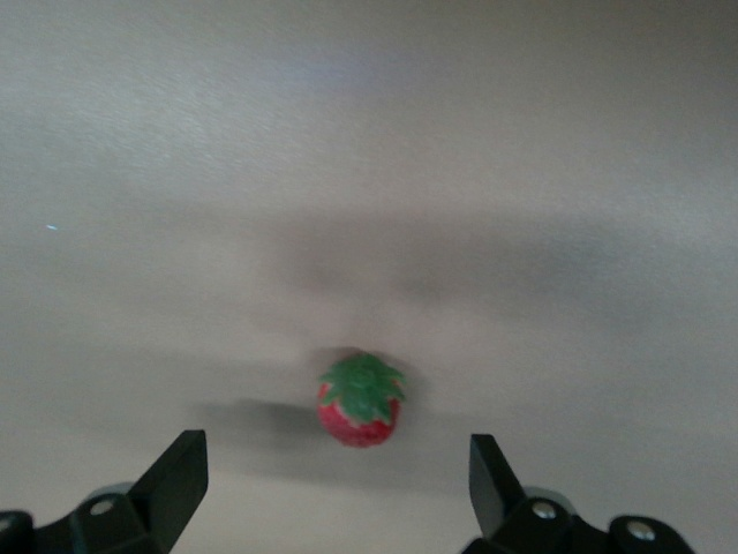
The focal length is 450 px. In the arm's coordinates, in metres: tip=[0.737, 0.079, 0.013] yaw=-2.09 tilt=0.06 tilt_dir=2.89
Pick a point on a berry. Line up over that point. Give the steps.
Berry: pixel (361, 401)
Going straight down, the gripper lands at: (342, 441)
Error right in the picture: about 0.007 m
Error up in the picture: about 0.020 m
Picture right, in the arm's axes = (cos(yaw), sin(yaw)) = (cos(-2.09), sin(-2.09)) = (-0.496, -0.868)
Picture up, in the arm's axes = (-sin(yaw), cos(yaw)) = (0.868, -0.496)
Move = error right * picture right + error up * picture up = 0.007 * (-0.496, -0.868) + 0.020 * (0.868, -0.496) = (0.014, -0.016) m
Target = tip + move = (0.737, 0.079) + (0.014, -0.016) = (0.751, 0.063) m
Length of the move = sqrt(0.014^2 + (-0.016)^2) = 0.021 m
Already lined up (within 0.02 m)? 0.021 >= 0.02, so no
